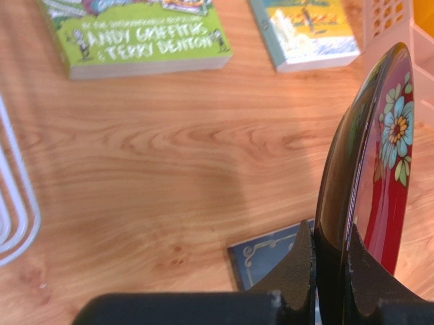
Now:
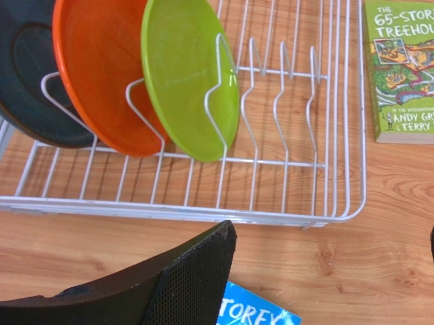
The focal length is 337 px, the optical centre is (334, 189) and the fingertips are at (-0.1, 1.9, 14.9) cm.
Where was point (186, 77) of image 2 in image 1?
out of view
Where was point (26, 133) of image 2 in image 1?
out of view
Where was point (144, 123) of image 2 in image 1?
out of view
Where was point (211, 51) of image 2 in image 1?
out of view
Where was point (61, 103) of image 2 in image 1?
out of view
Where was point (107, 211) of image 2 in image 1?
out of view
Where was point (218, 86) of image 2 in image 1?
out of view
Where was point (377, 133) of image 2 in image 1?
[66, 66]
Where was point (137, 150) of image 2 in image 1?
out of view
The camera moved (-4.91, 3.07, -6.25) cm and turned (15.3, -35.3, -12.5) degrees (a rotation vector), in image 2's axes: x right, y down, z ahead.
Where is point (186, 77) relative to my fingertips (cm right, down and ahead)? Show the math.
Match in image 1: out of view, so can't triangulate
Depth by eye ≈ 26.8 cm
Right of the camera ≈ -11.9 cm
Down from the camera ≈ -9.0 cm
From the fingertips = (right, down, depth) − fingertips = (-11.9, -9.0, 26.8) − (-0.1, 1.9, 14.9) = (-11.8, -10.9, 11.9) cm
Is that point where the fingertips would close? no
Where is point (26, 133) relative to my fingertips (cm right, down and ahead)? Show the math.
Match in image 1: out of view, so can't triangulate
Depth by eye ≈ 25.5 cm
Right of the camera ≈ -23.6 cm
Down from the camera ≈ -4.3 cm
From the fingertips = (right, down, depth) − fingertips = (-23.6, -4.3, 25.5) − (-0.1, 1.9, 14.9) = (-23.5, -6.2, 10.6) cm
Is that point where the fingertips would close? no
